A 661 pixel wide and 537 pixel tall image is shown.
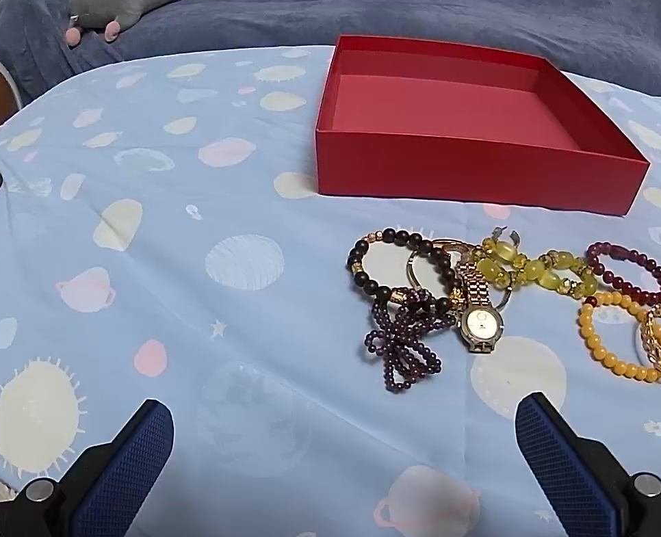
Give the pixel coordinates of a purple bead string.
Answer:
(404,341)

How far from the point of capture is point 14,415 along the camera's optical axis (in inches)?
6.44

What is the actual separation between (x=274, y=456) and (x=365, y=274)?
104mm

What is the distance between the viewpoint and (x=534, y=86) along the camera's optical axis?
1.383 ft

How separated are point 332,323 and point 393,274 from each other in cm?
4.7

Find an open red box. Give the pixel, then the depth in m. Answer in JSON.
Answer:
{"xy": [469, 169], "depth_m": 0.256}

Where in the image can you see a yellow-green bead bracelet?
(538, 265)

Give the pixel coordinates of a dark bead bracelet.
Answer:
[395,235]

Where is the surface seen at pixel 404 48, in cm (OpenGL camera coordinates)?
(7.9, 24.2, -41.3)

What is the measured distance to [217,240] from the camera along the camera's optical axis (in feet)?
0.827

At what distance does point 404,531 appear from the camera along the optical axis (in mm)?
135

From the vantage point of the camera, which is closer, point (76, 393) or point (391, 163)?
point (76, 393)

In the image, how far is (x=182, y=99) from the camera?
1.363ft

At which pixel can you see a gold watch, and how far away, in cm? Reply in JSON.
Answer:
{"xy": [480, 321], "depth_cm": 19.9}

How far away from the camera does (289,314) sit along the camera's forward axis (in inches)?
8.35

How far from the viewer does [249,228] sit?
10.18 inches

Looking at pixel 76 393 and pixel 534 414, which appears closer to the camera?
pixel 534 414

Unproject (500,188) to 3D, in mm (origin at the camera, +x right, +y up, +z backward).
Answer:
(114, 54, -263)

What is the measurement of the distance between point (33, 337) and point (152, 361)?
0.086 metres

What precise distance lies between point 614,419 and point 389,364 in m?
0.118

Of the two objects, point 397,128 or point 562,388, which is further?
point 397,128

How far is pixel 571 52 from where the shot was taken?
828 millimetres
